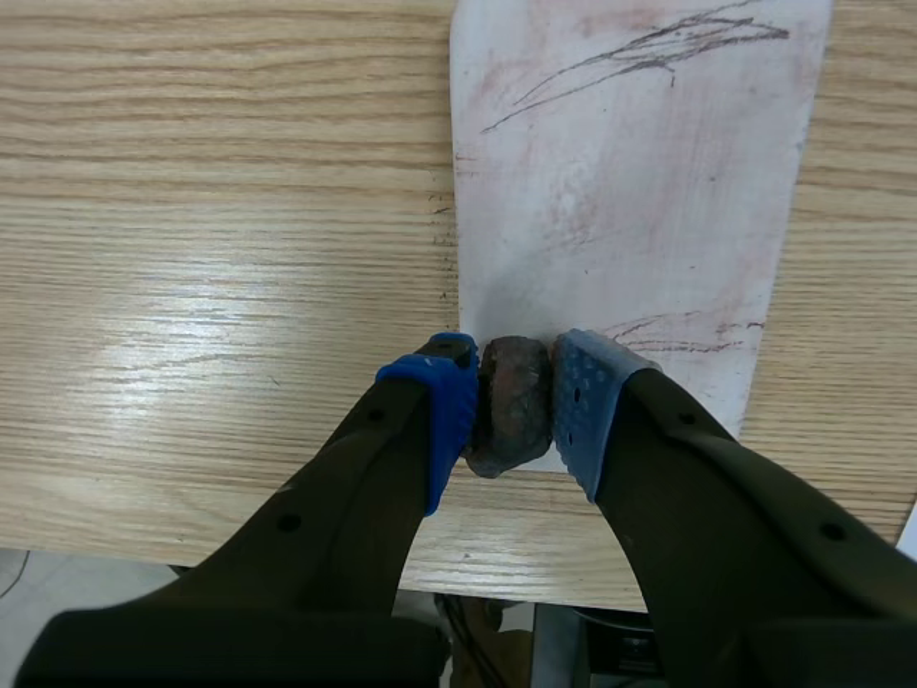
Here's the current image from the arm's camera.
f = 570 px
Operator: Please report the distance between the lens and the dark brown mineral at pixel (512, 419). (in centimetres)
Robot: 12.8 centimetres
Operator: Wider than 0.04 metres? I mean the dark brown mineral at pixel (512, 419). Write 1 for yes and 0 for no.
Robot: 0
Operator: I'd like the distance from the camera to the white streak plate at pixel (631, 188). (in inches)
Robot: 3.8 inches
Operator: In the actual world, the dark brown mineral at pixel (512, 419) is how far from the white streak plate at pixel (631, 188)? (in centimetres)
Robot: 5.7 centimetres
